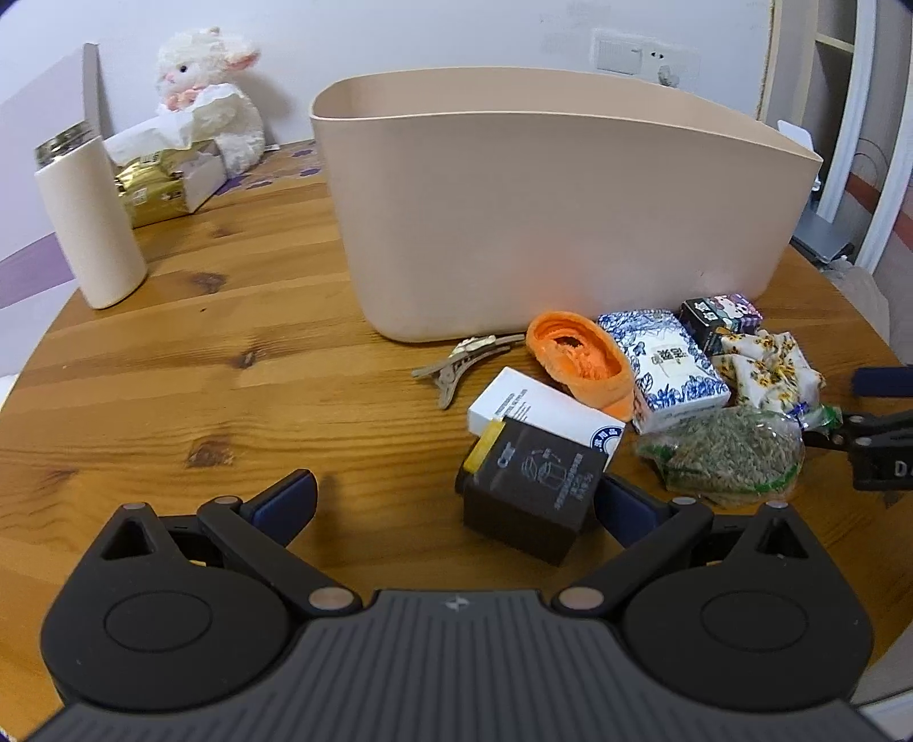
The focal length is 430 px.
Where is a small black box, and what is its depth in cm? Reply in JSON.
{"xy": [530, 490], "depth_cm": 12.7}
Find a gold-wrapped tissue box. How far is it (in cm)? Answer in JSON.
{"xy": [166, 184], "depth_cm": 35.1}
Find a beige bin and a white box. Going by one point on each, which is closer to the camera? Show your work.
Beige bin: at (492, 197), depth ≈ 15.2 cm
White box: at (514, 395), depth ≈ 17.5 cm
Comparison: 15.2 < 17.5
Answer: beige bin
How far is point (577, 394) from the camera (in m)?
0.166
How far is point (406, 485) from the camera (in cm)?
16.4
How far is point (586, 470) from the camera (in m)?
0.132
